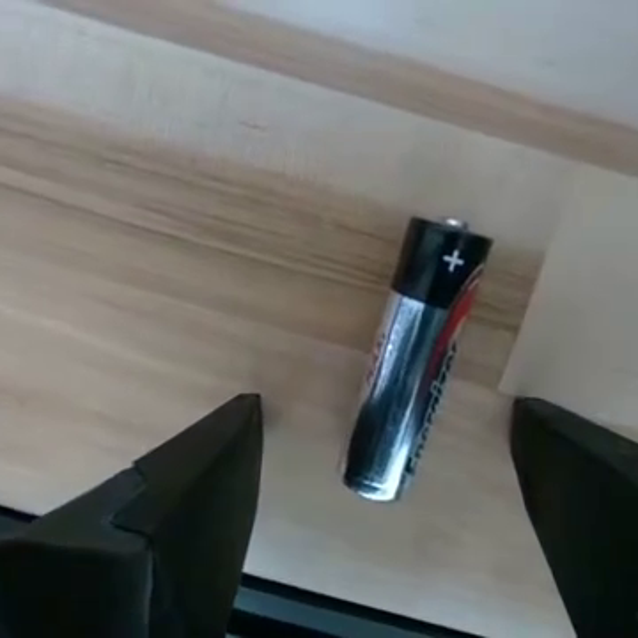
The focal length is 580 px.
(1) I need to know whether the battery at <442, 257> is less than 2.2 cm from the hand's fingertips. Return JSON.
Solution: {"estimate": false}
